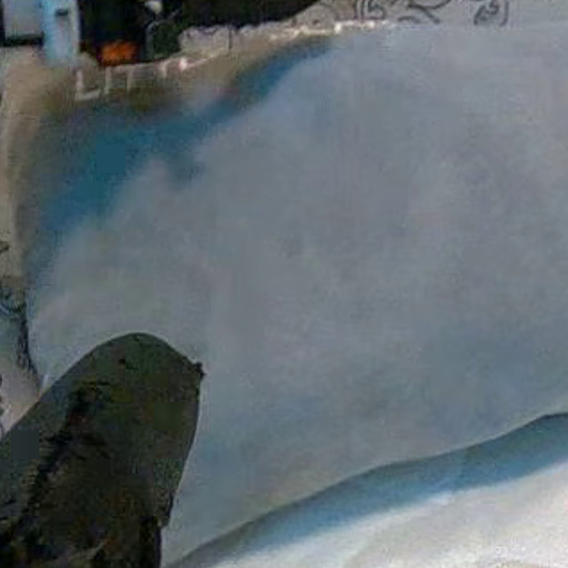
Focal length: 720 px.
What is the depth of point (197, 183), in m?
0.305
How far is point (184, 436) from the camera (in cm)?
9.8
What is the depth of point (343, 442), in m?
0.322
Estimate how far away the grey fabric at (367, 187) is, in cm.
33.0
